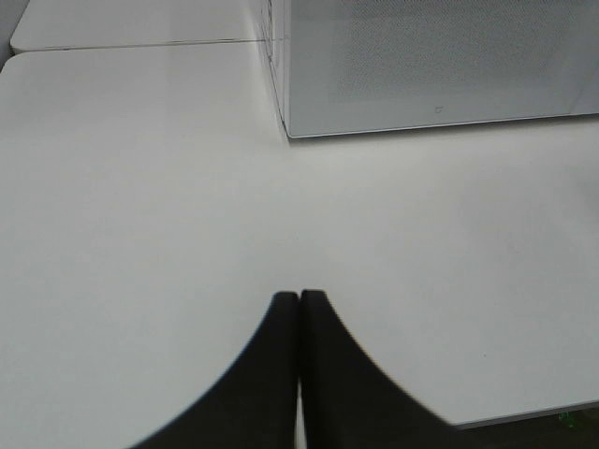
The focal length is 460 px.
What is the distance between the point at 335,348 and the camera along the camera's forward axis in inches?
3.45

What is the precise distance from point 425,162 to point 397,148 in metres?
0.037

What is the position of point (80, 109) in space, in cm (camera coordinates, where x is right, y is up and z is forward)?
(-26.9, 11.7, 57.8)

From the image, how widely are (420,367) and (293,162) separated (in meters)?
0.257

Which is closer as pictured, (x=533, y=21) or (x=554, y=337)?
(x=554, y=337)

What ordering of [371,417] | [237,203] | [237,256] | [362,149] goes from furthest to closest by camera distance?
[362,149] → [237,203] → [237,256] → [371,417]

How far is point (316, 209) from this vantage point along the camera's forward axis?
0.480 metres

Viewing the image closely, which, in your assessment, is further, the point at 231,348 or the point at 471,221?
the point at 471,221

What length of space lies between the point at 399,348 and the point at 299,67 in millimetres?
279

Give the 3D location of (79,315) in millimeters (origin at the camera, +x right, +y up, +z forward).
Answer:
(-185, -95, 395)

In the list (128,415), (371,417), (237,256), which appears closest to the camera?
(371,417)

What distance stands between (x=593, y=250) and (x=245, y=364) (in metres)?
0.477

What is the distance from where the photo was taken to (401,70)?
0.486 metres

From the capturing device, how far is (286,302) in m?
0.110

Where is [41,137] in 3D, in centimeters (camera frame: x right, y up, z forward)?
(-29.8, 7.7, 54.2)

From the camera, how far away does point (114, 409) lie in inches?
13.60

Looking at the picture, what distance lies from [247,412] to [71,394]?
1.141 ft

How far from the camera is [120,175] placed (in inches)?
19.90

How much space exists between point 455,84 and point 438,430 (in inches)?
19.79

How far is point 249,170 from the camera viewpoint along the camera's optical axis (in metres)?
0.515

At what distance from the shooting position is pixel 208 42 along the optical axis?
69.2cm

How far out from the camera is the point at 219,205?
1.576ft

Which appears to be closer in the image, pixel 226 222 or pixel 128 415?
pixel 128 415
